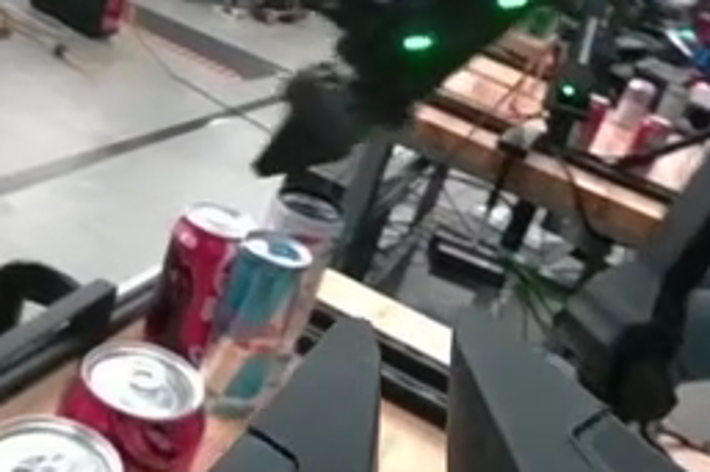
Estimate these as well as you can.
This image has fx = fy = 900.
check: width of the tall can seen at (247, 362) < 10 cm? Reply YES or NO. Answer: YES
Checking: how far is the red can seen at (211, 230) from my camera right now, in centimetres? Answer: roughly 66.6 cm
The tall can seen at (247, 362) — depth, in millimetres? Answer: roughly 659 mm
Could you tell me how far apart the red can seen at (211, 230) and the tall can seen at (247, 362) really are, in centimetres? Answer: roughly 10.1 cm
